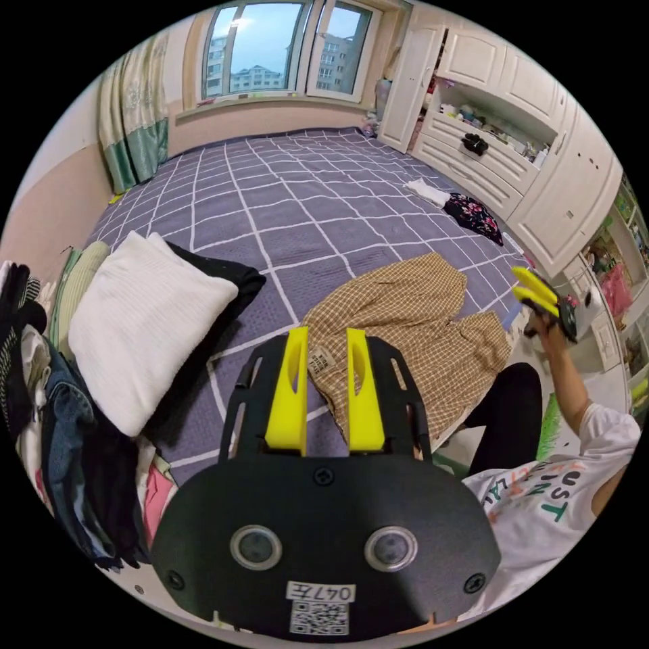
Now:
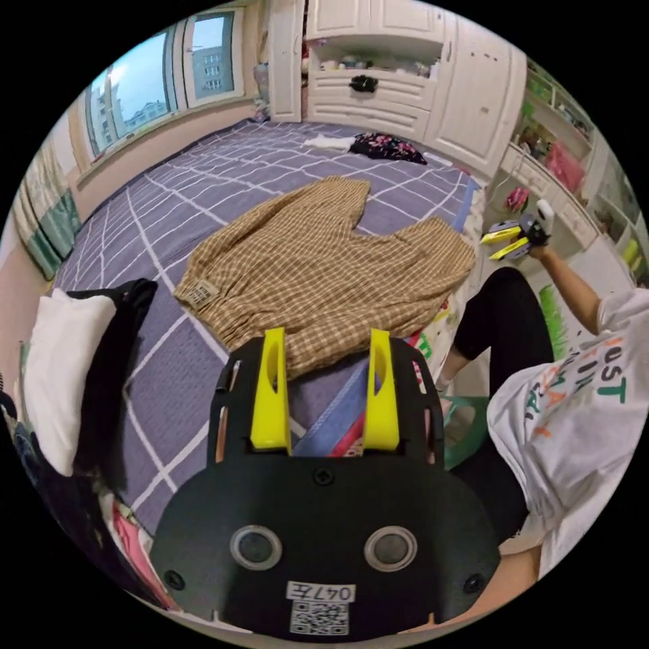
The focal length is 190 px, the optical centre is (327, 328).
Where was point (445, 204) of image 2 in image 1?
[505, 297]
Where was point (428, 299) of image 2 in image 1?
[462, 385]
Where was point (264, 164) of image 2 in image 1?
[369, 193]
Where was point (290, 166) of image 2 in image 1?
[392, 207]
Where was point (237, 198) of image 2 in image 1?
[346, 224]
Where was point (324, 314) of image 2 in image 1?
hidden
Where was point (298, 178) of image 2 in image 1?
[399, 227]
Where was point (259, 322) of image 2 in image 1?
hidden
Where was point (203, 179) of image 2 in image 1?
[312, 181]
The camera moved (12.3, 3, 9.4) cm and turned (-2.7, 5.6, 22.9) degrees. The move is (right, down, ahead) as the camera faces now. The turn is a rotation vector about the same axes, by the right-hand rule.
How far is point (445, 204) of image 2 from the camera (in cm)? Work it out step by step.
In image 1: (505, 297)
Lens distortion: too large to triangulate
Depth ≈ 49.1 cm
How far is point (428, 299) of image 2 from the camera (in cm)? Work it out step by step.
In image 1: (462, 385)
Lens distortion: too large to triangulate
Depth ≈ 27.8 cm
